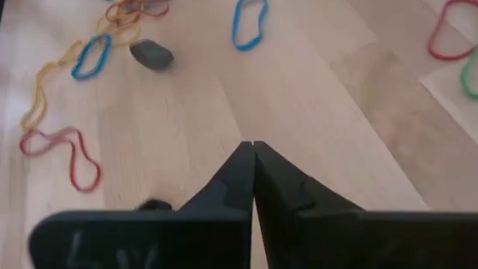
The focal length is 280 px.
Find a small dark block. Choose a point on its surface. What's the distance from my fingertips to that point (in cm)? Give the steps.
Where the fingertips would meet: pixel (252, 161), depth ≈ 10.9 cm
Small dark block: pixel (151, 55), depth ≈ 29.2 cm
Ahead = object depth − fingertip depth = 29.2 − 10.9 = 18.3 cm
Right of the fingertips ≈ -8.8 cm
Down from the fingertips ≈ -8.0 cm
Total distance = √(ahead² + right² + down²) = √(18.3² + (-8.8)² + (-8.0)²) = 21.8 cm
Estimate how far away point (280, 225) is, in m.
0.074
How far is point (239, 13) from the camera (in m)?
0.300
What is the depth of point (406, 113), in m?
0.200
